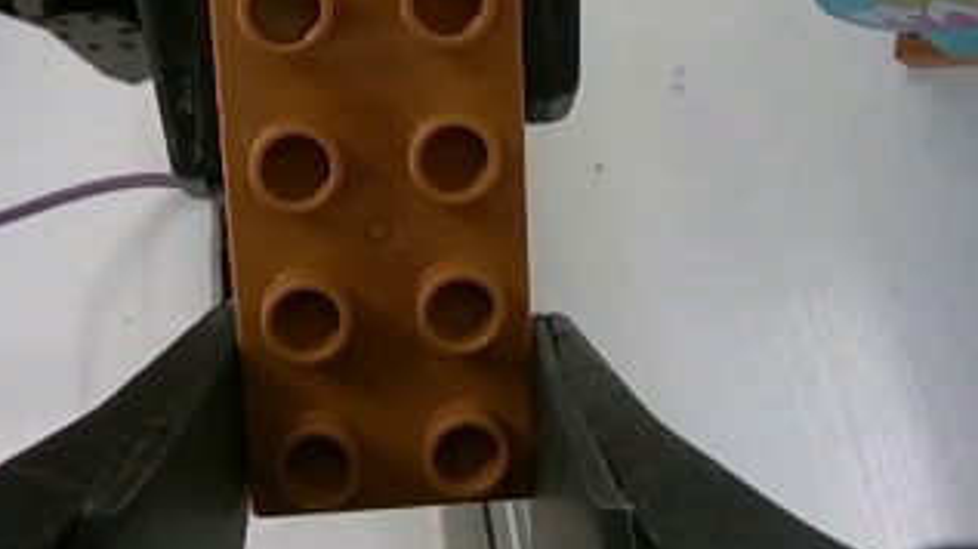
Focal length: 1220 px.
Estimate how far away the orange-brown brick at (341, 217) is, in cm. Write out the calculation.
Physical size ~ 3.0 cm
Opposite edges: (229, 224), (522, 207)
Apparent size = sqrt((522 - 229)**2 + (224 - 207)**2) = 293 px
Depth = focal length * physical size / apparent size = 1220 * 3.0 / 293 = 12.5 cm
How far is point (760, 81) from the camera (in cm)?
37.2
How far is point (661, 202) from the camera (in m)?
0.387
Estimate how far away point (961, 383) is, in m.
0.306
